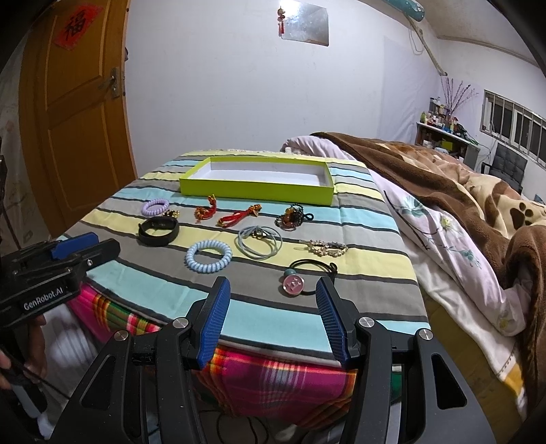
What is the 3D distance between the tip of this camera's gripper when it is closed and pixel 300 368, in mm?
73

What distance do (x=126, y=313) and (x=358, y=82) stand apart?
199.9 cm

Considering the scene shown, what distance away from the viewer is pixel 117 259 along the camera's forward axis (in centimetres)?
22.2

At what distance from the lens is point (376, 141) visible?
878 mm

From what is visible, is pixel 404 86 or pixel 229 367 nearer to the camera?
pixel 229 367

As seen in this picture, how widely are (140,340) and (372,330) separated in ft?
0.305

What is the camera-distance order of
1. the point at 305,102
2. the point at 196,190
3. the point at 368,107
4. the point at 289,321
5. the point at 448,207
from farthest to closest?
1. the point at 368,107
2. the point at 305,102
3. the point at 448,207
4. the point at 196,190
5. the point at 289,321

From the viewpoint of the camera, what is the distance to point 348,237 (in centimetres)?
27.2

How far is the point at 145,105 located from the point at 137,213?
126.5 cm

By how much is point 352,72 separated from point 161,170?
5.558 ft

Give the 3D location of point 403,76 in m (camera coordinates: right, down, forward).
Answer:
(1.335, -1.549, 1.381)

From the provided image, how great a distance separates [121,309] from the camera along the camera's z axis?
0.165 m

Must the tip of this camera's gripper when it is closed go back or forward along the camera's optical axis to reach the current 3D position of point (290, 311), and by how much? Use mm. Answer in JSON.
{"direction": "forward", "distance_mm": 50}

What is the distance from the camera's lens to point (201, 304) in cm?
9.1

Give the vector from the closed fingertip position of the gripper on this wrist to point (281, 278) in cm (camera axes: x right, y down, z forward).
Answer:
(0.9, 1.5, 8.6)

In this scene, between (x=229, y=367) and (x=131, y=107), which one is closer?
(x=229, y=367)

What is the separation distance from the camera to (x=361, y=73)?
130.7 centimetres

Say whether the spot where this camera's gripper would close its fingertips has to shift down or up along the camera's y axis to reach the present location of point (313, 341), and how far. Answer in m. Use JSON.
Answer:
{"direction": "down", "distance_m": 0.054}

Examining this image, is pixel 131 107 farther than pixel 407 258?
Yes

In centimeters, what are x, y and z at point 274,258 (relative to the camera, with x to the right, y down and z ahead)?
(0.4, 3.3, 24.1)

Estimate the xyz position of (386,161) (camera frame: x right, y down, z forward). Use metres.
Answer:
(0.427, -0.254, 0.670)

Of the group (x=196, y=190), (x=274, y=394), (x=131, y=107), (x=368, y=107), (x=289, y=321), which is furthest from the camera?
(x=368, y=107)

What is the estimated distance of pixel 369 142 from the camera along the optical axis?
0.768 meters

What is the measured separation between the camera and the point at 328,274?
22.0 centimetres

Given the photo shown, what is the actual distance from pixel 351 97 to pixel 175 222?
178.3cm

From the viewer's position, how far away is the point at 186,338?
2.76 inches

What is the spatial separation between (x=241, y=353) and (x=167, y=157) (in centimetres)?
151.2
